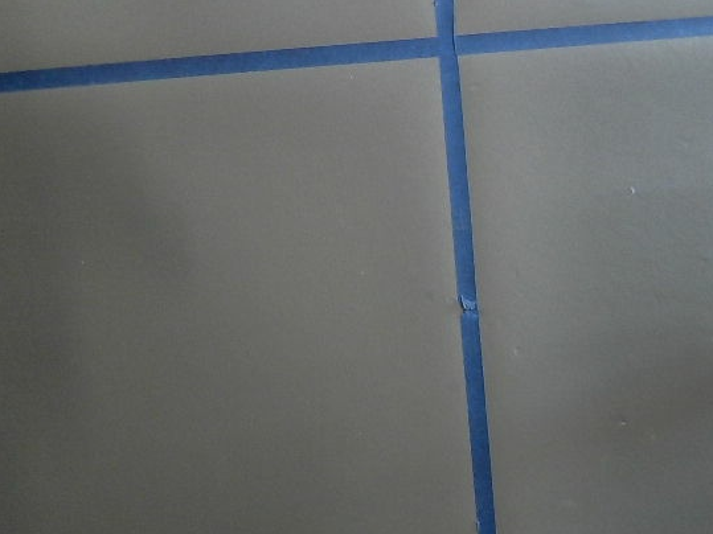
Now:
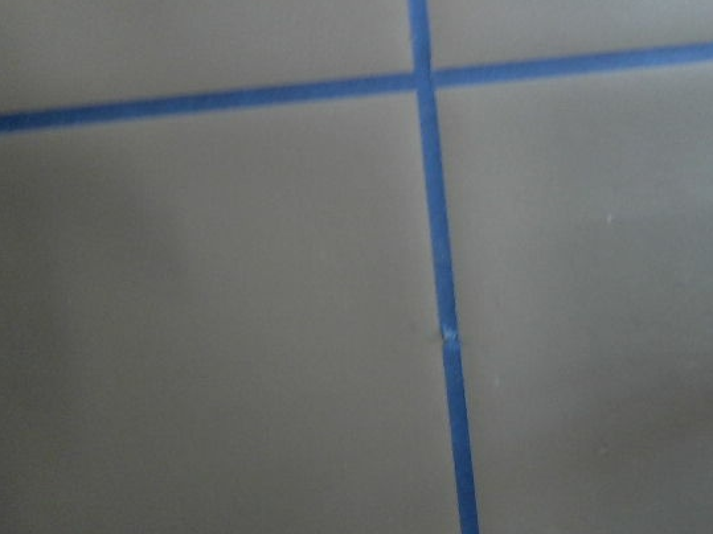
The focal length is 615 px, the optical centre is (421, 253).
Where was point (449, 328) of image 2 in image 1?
[467, 298]
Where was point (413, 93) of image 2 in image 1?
[435, 58]
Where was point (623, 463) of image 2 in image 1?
[641, 438]
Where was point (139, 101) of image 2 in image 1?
[159, 62]
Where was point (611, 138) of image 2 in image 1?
[636, 108]
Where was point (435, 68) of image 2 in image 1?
[459, 33]
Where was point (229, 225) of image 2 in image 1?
[248, 189]
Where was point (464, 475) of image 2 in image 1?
[480, 446]
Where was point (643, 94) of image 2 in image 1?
[669, 64]
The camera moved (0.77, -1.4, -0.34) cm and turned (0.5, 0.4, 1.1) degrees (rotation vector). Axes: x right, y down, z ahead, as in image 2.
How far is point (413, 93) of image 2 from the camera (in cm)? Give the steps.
In image 1: (435, 58)
Lens distortion: small
Corrected for the turn = (435, 58) rotated by (-0.5, -0.4, -1.1) degrees = (427, 64)
Parallax in y = 64 - 93 = -29 px
Pixels from centre = 64 - 253 = -189 px
Depth = (focal length * move down - pixels from centre * move ahead) / parallax = (615 * (-1.4) - (-189) * (-0.34)) / (-29) = (-861 - 64.26) / (-29) = -925.26 / (-29) = 31.9 cm
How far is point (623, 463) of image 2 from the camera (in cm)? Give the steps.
In image 1: (641, 438)
Lens distortion: small
Corrected for the turn = (641, 438) rotated by (-0.5, -0.4, -1.1) degrees = (640, 439)
Parallax in y = 439 - 463 = -24 px
Pixels from centre = 439 - 253 = 186 px
Depth = (focal length * move down - pixels from centre * move ahead) / parallax = (615 * (-1.4) - 186 * (-0.34)) / (-24) = (-861 - (-63.24)) / (-24) = -797.76 / (-24) = 33.2 cm
